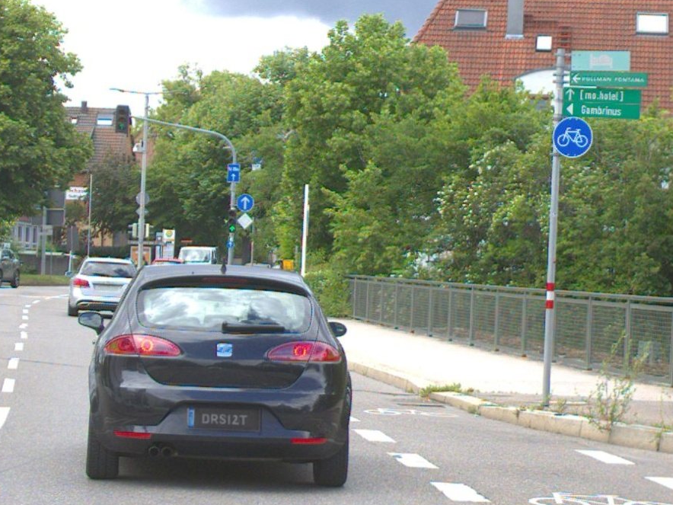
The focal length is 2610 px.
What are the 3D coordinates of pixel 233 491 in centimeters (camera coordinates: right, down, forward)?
(-66, 152, 1667)

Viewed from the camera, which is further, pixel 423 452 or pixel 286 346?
pixel 423 452

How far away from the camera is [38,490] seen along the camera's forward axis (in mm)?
16414

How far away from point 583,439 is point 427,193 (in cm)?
4183

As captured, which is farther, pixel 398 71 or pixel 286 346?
pixel 398 71

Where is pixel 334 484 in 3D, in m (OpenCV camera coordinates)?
(-0.01, 1.42, 16.14)

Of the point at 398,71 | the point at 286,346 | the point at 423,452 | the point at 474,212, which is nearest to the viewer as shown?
the point at 286,346

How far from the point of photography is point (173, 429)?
15948 millimetres

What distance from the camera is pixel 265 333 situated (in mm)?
16200

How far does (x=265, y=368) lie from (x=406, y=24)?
55.4 meters

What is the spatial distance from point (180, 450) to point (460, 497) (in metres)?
1.88

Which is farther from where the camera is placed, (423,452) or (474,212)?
(474,212)

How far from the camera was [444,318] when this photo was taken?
53254mm

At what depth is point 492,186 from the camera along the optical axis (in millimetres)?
63411

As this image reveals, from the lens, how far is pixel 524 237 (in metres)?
61.8

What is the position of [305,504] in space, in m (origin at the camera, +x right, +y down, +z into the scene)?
(-0.19, 1.54, 15.99)

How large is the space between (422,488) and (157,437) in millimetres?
2350

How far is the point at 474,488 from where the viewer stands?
17735mm

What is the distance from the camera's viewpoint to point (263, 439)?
16067 mm

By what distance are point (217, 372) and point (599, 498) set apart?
3.01 meters

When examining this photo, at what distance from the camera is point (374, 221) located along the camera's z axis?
6570 centimetres

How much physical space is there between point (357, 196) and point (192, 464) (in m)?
50.0

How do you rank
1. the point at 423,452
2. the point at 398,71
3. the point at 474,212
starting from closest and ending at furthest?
1. the point at 423,452
2. the point at 474,212
3. the point at 398,71
